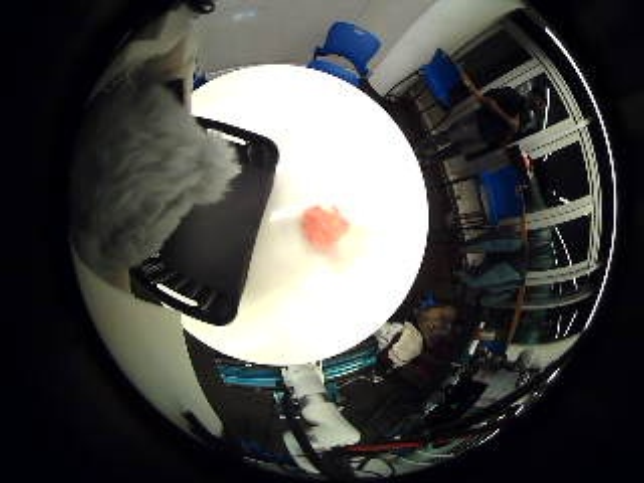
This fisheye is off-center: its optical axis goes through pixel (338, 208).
the spot at (262, 331) camera range ... 28 centimeters
the spot at (385, 278) camera range ... 45 centimeters
the spot at (411, 113) camera range ... 217 centimeters
